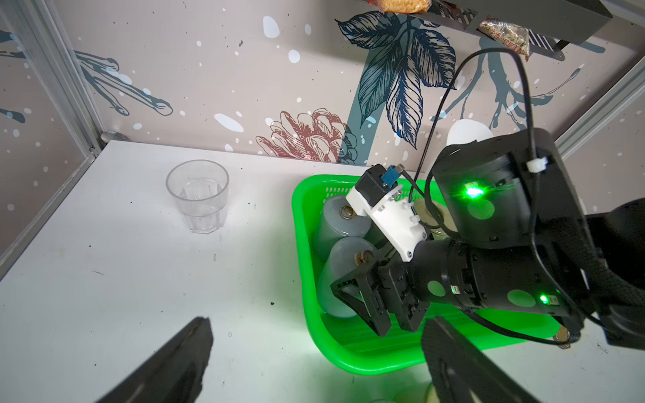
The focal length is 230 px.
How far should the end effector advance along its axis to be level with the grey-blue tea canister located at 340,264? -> Roughly 15 centimetres
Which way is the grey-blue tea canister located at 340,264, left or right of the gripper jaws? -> Right
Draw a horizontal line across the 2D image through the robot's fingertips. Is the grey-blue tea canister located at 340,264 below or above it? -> Above
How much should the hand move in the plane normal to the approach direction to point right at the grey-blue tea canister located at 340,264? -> Right 3 centimetres; down 11 centimetres
